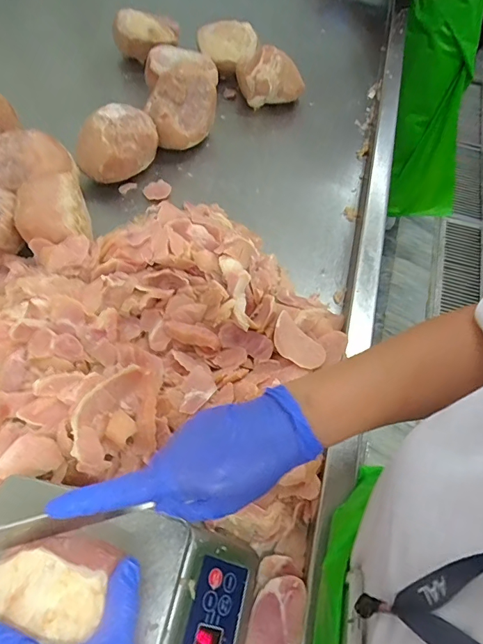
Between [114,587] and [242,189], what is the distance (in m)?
0.67

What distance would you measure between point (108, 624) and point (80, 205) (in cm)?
55.2

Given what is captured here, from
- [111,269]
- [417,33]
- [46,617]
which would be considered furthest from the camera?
[417,33]

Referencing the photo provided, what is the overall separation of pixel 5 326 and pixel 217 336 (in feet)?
0.87

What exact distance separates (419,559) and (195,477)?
0.15 meters

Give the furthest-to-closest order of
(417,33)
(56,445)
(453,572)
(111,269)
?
(417,33) → (111,269) → (56,445) → (453,572)

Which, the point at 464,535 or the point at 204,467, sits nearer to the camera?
the point at 464,535

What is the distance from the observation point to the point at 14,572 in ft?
0.97

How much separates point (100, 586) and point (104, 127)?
670 mm

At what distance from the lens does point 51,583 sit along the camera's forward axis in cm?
29.1

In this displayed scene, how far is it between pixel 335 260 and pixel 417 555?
0.52 m

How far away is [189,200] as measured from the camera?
0.78m

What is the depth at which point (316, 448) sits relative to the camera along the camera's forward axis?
0.986 ft

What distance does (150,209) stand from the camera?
0.64m

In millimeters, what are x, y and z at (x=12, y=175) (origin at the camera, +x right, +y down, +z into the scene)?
(-374, -239, 692)

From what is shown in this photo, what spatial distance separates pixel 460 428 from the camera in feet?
0.81

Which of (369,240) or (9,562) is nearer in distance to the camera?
(9,562)

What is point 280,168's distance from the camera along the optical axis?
804 mm

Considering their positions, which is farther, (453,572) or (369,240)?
(369,240)

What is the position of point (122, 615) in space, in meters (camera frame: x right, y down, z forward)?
(-0.078, 0.193, 0.282)

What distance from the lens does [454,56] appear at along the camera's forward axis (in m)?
1.30

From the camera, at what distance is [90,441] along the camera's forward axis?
473 mm

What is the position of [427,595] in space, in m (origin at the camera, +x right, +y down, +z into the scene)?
(0.095, 0.139, 0.217)
